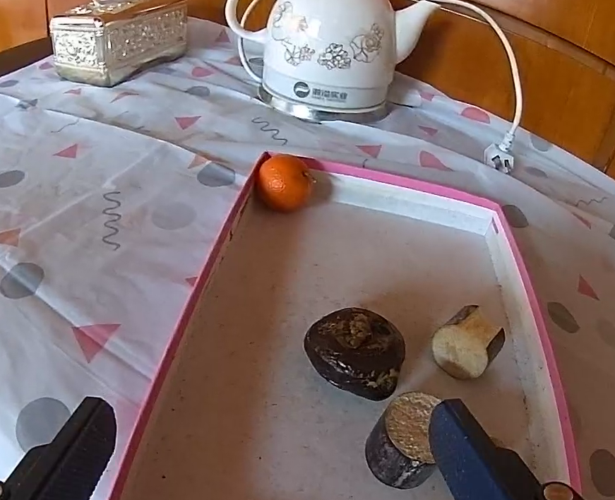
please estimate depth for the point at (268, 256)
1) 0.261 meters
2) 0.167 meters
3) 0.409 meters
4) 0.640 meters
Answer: 1) 0.261 meters
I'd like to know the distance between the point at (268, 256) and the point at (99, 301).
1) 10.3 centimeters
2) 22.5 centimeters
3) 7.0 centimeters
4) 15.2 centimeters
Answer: 1) 10.3 centimeters
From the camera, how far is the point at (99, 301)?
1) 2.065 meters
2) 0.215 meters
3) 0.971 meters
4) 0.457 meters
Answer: 2) 0.215 meters
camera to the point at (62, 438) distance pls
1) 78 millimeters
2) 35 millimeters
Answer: 1) 78 millimeters
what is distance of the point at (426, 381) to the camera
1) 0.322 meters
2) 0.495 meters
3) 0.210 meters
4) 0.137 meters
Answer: 3) 0.210 meters
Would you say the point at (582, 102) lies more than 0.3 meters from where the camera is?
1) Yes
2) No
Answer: 1) Yes
